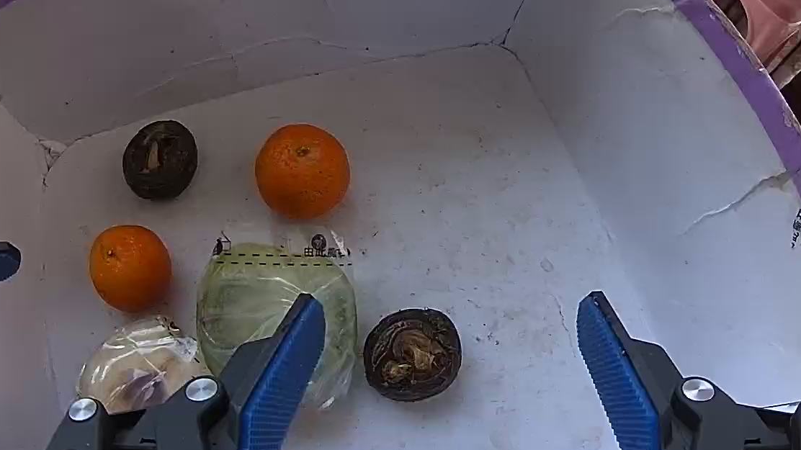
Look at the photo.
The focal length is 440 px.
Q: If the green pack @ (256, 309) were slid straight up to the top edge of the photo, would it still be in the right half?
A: no
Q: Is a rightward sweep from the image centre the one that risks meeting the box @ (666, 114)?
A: yes
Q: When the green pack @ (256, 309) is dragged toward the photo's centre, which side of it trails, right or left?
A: left
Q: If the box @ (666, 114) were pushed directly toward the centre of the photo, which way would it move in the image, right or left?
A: left
